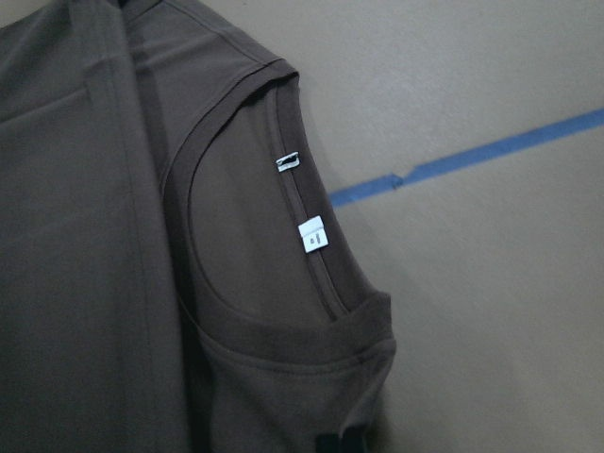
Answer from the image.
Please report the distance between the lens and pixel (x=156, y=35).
About 32.1 cm
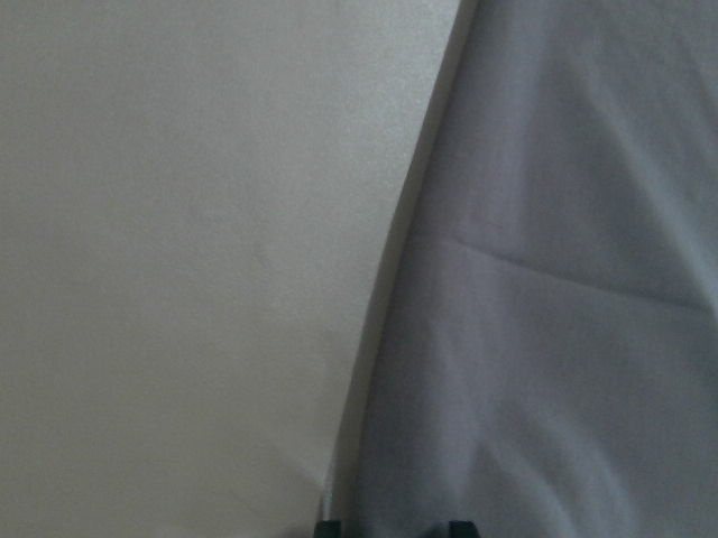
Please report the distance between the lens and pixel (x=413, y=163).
About 17.0 cm
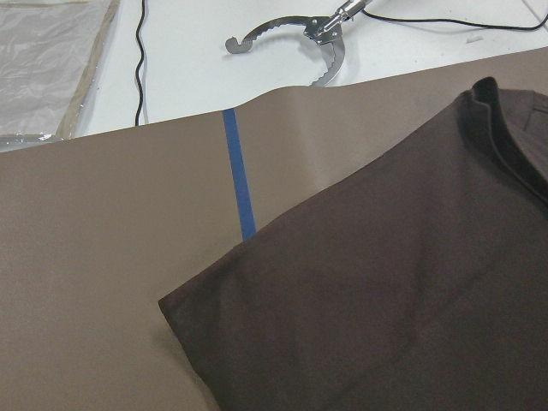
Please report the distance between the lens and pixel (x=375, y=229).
About 27.1 cm
